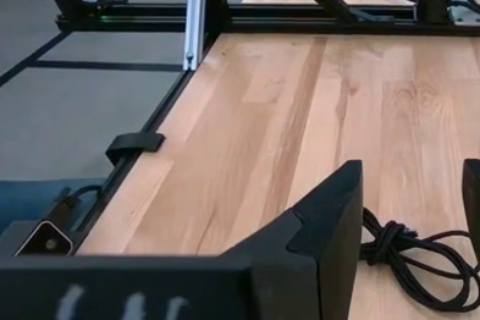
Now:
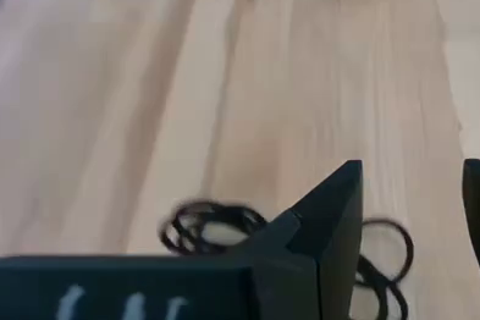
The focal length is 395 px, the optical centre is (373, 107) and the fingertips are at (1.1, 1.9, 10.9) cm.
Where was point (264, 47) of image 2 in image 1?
[364, 122]
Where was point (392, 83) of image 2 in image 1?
[459, 150]
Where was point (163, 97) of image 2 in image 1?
[295, 150]
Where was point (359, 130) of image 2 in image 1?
[437, 180]
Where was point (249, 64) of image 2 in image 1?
[355, 133]
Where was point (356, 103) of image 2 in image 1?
[433, 162]
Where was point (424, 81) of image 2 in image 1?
out of view
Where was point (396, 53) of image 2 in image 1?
[460, 129]
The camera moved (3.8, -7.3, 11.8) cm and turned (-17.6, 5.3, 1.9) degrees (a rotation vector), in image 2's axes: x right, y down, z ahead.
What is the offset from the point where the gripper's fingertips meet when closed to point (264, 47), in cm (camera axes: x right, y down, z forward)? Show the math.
In image 1: (364, 122)
Lens distortion: small
With the camera's turn undone = (364, 122) rotated by (17.6, -5.3, -1.9) degrees = (324, -1)
Shift in x = 324 - 264 = 60 px
Pixels from centre = 324 - 373 = -49 px
Depth = (focal length * move right - pixels from centre * move ahead) / shift = (395 * 3.8 - (-49) * 11.8) / 60 = (1501 - (-578.2)) / 60 = 2079.2 / 60 = 34.7 cm
Right of the camera = (x - centre x) * depth / focal length = (264 - 373) * 34.7 / 395 = -9.6 cm
Down from the camera = (y - centre y) * depth / focal length = (47 - 107) * 34.7 / 395 = -5.3 cm
Offset = (right, down, depth) - fingertips = (-9.6, -5.3, 34.7) - (1.1, 1.9, 10.9) = (-10.7, -7.2, 23.8) cm
Is that point where the fingertips would close? no
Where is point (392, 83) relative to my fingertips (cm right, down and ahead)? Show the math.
In image 1: (459, 150)
Lens distortion: small
With the camera's turn undone = (459, 150) rotated by (17.6, -5.3, -1.9) degrees = (421, 25)
Shift in y = 25 - 83 = -58 px
Pixels from centre = 25 - 107 = -82 px
Depth = (focal length * move down - pixels from centre * move ahead) / shift = (395 * (-7.3) - (-82) * 11.8) / (-58) = (-2883.5 - (-967.6)) / (-58) = -1915.9 / (-58) = 33.0 cm
Right of the camera = (x - centre x) * depth / focal length = (392 - 373) * 33.0 / 395 = 1.6 cm
Down from the camera = (y - centre y) * depth / focal length = (83 - 107) * 33.0 / 395 = -2.0 cm
Offset = (right, down, depth) - fingertips = (1.6, -2.0, 33.0) - (1.1, 1.9, 10.9) = (0.5, -3.9, 22.1) cm
Is that point where the fingertips would close? no
